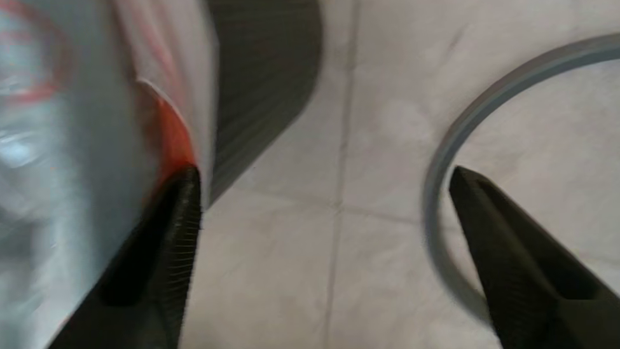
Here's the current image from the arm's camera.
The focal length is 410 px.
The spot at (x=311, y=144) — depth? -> 35.9 centimetres
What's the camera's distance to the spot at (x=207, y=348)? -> 51.4 centimetres
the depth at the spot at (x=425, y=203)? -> 34.1 centimetres
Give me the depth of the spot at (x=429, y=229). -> 34.7 centimetres
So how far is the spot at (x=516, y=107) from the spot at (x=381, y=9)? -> 11.8 centimetres
